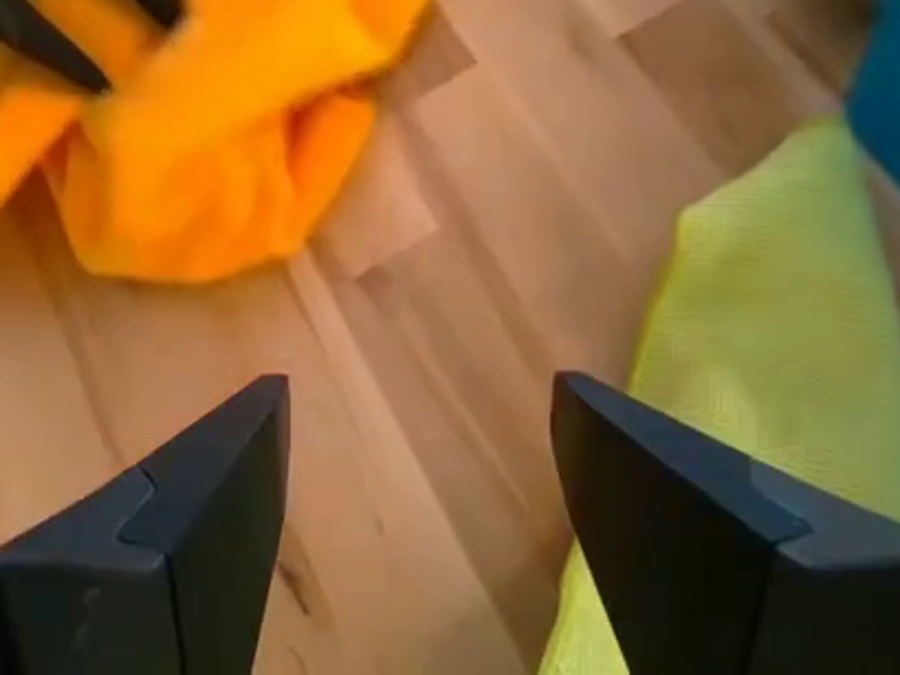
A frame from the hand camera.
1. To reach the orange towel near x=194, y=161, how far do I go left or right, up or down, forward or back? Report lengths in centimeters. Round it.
7 cm left, 1 cm up and 15 cm forward, gripper frame.
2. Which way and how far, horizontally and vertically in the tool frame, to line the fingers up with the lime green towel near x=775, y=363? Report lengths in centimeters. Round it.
The alignment correction needed for the lime green towel near x=775, y=363 in the tool frame is 11 cm right and 4 cm down.
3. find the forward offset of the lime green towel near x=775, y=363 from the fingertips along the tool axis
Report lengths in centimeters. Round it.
Approx. 9 cm.
